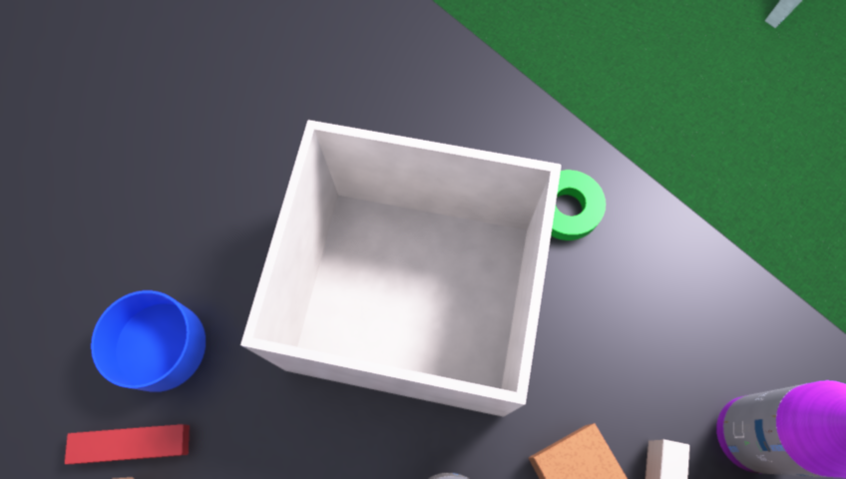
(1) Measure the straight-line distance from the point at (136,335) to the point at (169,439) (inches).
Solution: 4 inches
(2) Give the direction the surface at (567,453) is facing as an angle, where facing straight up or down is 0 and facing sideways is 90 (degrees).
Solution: 0 deg
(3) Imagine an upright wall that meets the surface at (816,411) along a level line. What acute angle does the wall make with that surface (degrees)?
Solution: 31 deg
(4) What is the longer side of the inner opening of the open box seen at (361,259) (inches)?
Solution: 8 inches
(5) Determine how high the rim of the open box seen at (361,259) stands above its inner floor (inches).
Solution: 6 inches
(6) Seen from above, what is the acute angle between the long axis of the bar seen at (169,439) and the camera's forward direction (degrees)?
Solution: 89 deg
